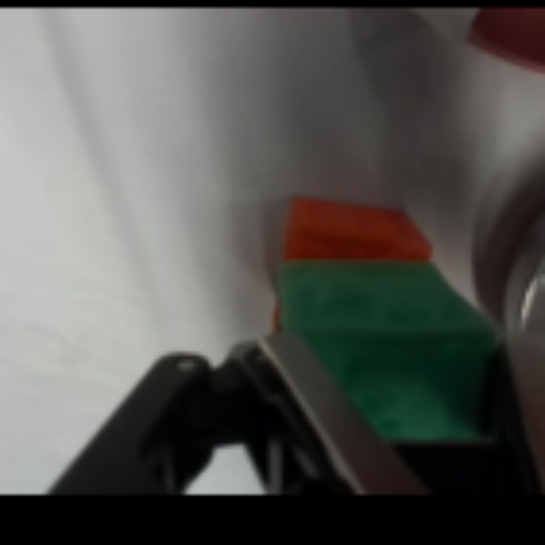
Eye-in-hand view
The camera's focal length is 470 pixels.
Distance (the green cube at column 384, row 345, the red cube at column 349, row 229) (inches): 3.2
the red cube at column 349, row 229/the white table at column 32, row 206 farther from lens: white table
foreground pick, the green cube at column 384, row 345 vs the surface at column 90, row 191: green cube at column 384, row 345
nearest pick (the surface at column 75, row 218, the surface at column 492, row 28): surface at column 492, row 28
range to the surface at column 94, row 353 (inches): 10.1
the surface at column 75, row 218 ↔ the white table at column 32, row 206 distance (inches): 0.9
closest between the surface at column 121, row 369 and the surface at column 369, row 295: surface at column 369, row 295
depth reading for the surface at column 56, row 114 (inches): 8.5
